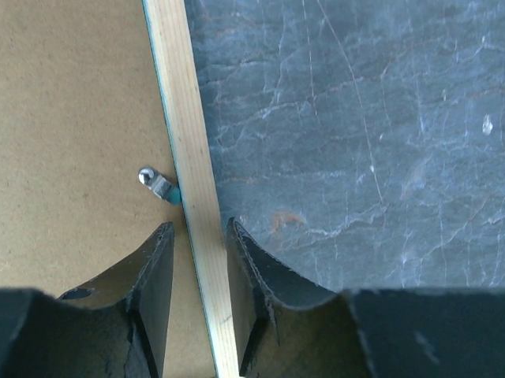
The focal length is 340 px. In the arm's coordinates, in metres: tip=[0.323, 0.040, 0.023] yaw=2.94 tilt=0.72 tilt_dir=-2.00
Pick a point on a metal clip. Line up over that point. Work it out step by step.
Metal clip: pixel (150, 177)
Going straight down, the gripper lands at: (195, 222)
Error right in the image ≈ -0.020 m
Error up in the image ≈ 0.021 m
Image right, in the arm's axes = (cos(yaw), sin(yaw)) = (cos(2.94), sin(2.94)) = (-0.980, 0.200)
Image up, in the arm's axes = (-sin(yaw), cos(yaw)) = (-0.200, -0.980)
Move = error right · image right + error up · image up = -0.020 · (-0.980, 0.200) + 0.021 · (-0.200, -0.980) = (0.015, -0.025) m
Goal = tip + move = (0.323, 0.040) + (0.015, -0.025) = (0.338, 0.015) m
Distance to move = √(0.015² + (-0.025)²) = 0.029 m
Lined up to begin with (within 0.02 m)? 0.029 ≥ 0.02, so no
